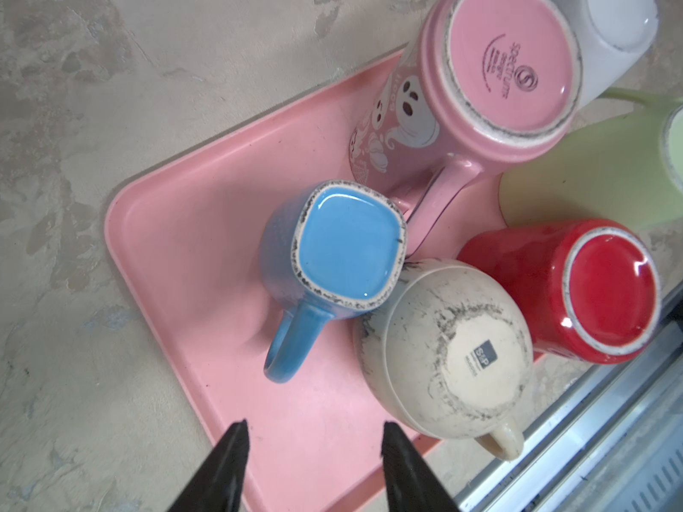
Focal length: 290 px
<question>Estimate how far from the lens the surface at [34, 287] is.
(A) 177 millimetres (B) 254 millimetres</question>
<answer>(A) 177 millimetres</answer>
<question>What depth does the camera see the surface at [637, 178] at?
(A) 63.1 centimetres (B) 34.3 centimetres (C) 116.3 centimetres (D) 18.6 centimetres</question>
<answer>(D) 18.6 centimetres</answer>
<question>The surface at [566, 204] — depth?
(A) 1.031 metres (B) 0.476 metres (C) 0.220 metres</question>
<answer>(C) 0.220 metres</answer>
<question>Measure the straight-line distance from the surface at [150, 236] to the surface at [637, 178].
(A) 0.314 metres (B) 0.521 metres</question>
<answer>(A) 0.314 metres</answer>
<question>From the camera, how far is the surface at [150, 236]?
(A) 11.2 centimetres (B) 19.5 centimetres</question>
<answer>(B) 19.5 centimetres</answer>
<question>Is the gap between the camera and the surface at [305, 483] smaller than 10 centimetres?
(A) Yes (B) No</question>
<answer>(B) No</answer>
